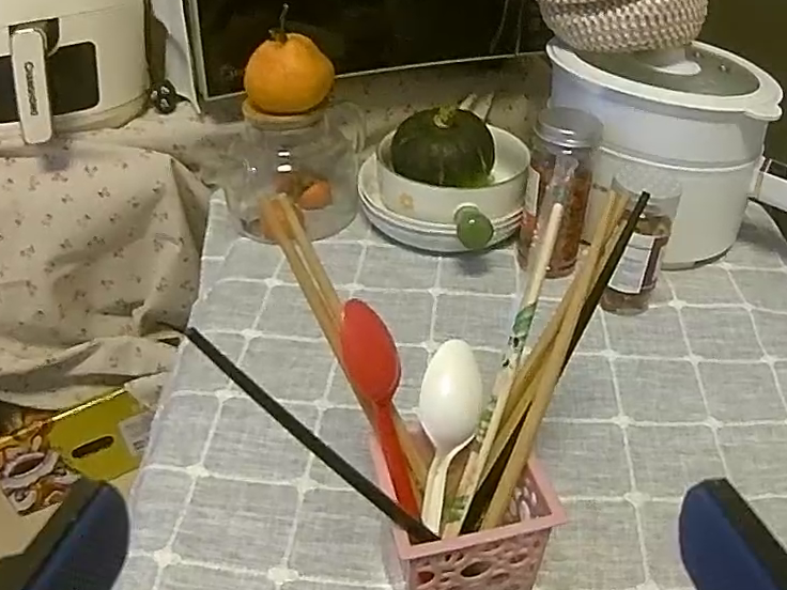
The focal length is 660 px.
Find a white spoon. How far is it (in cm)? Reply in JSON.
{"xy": [450, 398], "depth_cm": 30.8}
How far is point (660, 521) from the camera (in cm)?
38.0
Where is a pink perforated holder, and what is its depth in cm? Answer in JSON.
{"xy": [468, 581], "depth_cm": 29.2}
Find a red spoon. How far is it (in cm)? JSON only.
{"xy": [367, 345], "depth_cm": 27.3}
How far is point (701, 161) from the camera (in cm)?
51.5
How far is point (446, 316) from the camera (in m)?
0.54
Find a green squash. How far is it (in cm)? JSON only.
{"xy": [444, 148], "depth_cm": 59.0}
